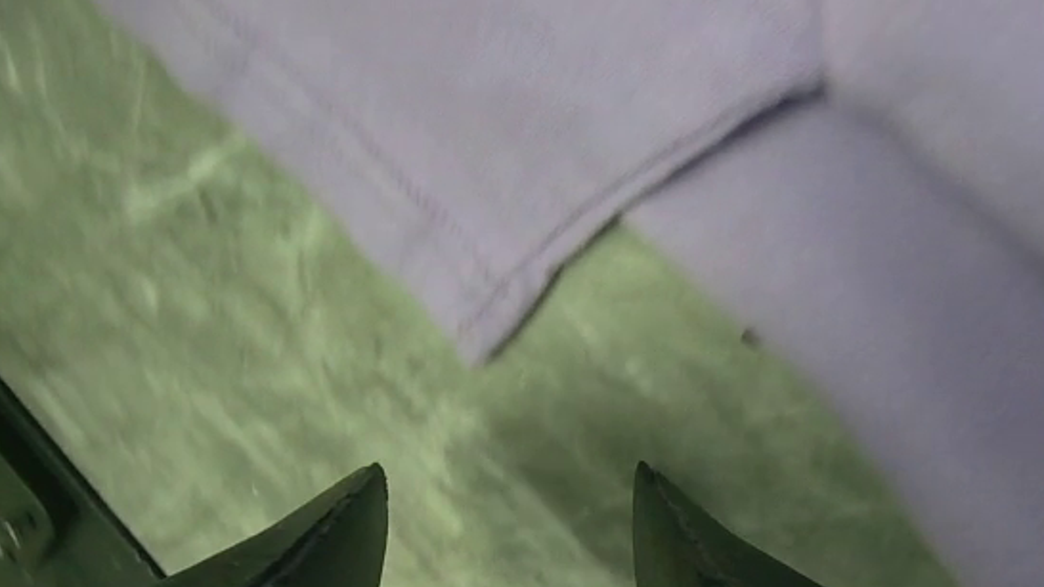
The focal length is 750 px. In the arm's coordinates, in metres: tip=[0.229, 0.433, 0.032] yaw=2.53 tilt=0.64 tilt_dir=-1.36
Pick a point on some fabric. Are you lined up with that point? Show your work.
Fabric: pixel (979, 379)
Where the gripper would land if lowered straight down: (544, 452)
Error right in the image ≈ 0.075 m
Error up in the image ≈ 0.034 m
Image right, in the arm's axes = (cos(yaw), sin(yaw)) = (cos(2.53), sin(2.53)) = (-0.819, 0.574)
Image up, in the arm's axes = (-sin(yaw), cos(yaw)) = (-0.574, -0.819)
Move = error right * image right + error up * image up = 0.075 * (-0.819, 0.574) + 0.034 * (-0.574, -0.819) = (-0.081, 0.015) m
New position = tip + move = (0.229, 0.433) + (-0.081, 0.015) = (0.148, 0.448) m
Length of the move = sqrt((-0.081)^2 + 0.015^2) = 0.082 m
Lined up (within 0.02 m)? 0.082 >= 0.02, so no
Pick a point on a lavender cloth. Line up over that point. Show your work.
Lavender cloth: pixel (477, 96)
Where the gripper would land if lowered straight down: (544, 452)
Error right in the image ≈ -0.013 m
Error up in the image ≈ 0.070 m
Image right, in the arm's axes = (cos(yaw), sin(yaw)) = (cos(2.53), sin(2.53)) = (-0.819, 0.574)
Image up, in the arm's axes = (-sin(yaw), cos(yaw)) = (-0.574, -0.819)
Move = error right * image right + error up * image up = -0.013 * (-0.819, 0.574) + 0.070 * (-0.574, -0.819) = (-0.030, -0.065) m
New position = tip + move = (0.229, 0.433) + (-0.030, -0.065) = (0.199, 0.368) m
Length of the move = sqrt((-0.030)^2 + (-0.065)^2) = 0.072 m
Lined up before moving (within 0.02 m)? 0.072 >= 0.02, so no
